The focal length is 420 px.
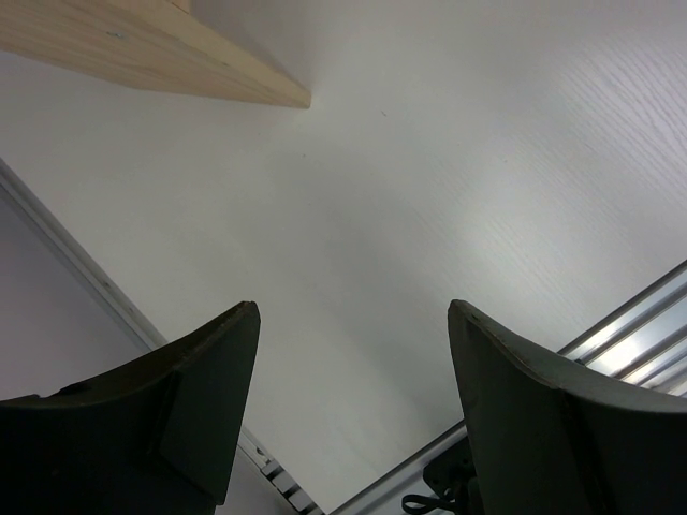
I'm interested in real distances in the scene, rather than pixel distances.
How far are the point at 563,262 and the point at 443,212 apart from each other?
0.12 meters

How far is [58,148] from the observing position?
18.53 inches

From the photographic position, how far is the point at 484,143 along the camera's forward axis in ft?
1.22

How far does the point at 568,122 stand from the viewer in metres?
0.35

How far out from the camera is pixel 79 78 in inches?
17.66

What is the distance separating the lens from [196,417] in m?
0.09

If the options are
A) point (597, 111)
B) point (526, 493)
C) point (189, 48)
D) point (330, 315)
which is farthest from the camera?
point (330, 315)

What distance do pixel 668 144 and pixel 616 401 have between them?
37.5cm

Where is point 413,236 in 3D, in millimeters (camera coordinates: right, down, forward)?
(62, -21, 400)

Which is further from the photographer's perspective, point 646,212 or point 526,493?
point 646,212

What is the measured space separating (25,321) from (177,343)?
48.8 centimetres

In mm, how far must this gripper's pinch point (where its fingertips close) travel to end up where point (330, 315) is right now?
289

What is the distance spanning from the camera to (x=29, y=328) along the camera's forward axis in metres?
0.46

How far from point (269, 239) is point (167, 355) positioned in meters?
0.34

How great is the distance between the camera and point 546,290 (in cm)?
38.2

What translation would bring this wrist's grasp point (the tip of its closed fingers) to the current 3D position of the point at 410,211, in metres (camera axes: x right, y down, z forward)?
(0.057, -0.063, 0.248)

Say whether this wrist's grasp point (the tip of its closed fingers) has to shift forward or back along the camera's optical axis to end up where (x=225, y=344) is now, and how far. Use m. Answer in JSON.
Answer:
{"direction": "back", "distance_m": 0.036}

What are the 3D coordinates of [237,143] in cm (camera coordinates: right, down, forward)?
(-11.2, -11.6, 42.3)

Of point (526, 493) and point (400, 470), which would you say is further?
point (400, 470)

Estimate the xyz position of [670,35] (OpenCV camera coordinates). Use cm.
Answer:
(25.3, -17.5, 32.7)

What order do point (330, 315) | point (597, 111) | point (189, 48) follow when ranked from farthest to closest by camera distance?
point (330, 315)
point (597, 111)
point (189, 48)

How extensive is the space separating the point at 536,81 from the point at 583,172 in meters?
0.09

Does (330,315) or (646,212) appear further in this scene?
(330,315)

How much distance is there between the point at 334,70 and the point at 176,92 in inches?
6.40

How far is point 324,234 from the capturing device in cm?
42.0

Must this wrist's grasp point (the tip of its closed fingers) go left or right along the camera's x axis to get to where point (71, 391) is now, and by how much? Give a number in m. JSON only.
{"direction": "left", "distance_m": 0.050}

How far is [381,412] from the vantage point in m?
0.44
